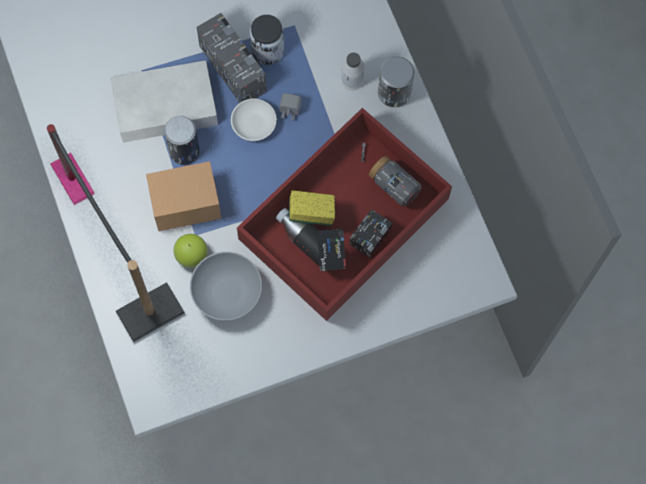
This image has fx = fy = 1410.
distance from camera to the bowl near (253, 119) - 3.07 metres
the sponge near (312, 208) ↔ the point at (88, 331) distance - 1.20 metres
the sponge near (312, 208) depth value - 2.93 metres
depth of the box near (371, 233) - 2.94 metres
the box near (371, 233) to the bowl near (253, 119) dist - 0.38 metres
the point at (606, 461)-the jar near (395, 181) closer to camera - The jar near (395, 181)
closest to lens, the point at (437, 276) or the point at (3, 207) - The point at (437, 276)
